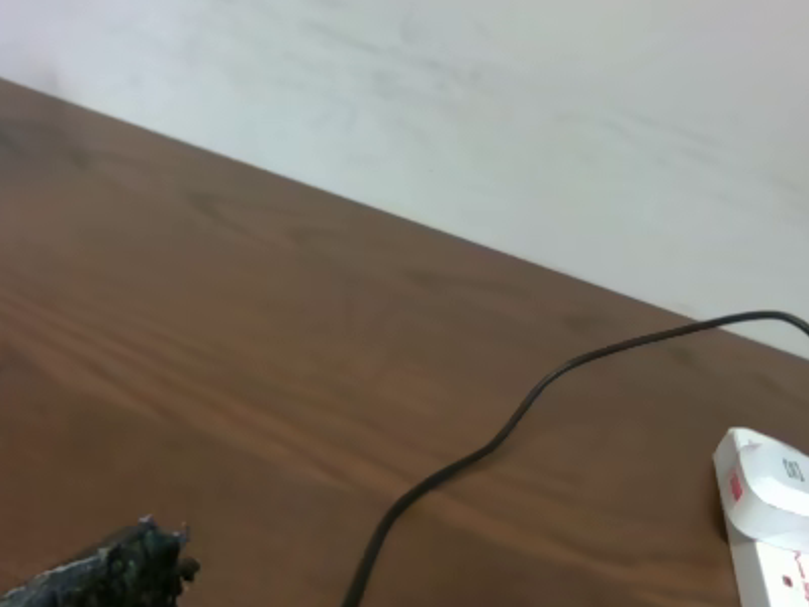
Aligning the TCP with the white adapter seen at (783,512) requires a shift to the right.
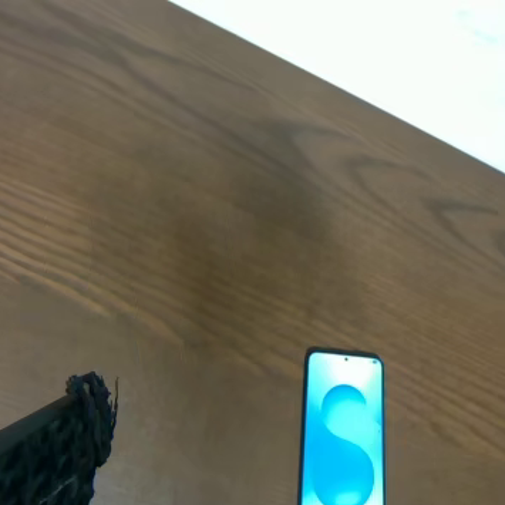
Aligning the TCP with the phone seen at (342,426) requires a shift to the right.
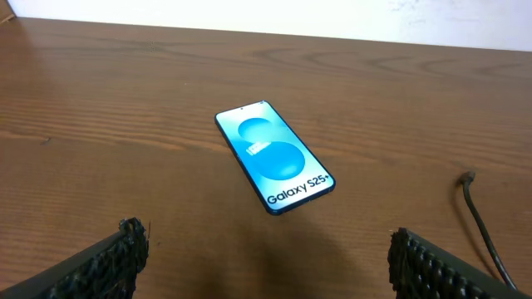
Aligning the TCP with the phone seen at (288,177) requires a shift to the right.
